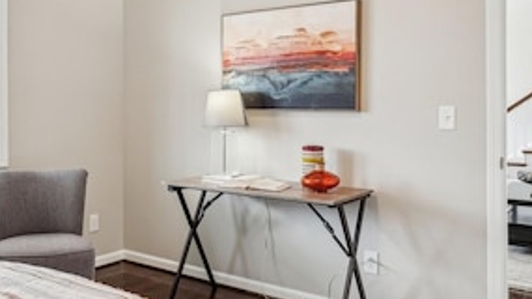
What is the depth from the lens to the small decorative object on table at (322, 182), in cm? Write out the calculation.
Opposite edges: (300, 181), (340, 181)
Actual size parallel to the image plane ≈ 21.3 cm
Apparent size = 340 - 300 = 40 px
Focal length ≈ 560 px
Distance from the camera = focal length · actual size / apparent size = 560 · 21.3 / 40 = 298.2 cm
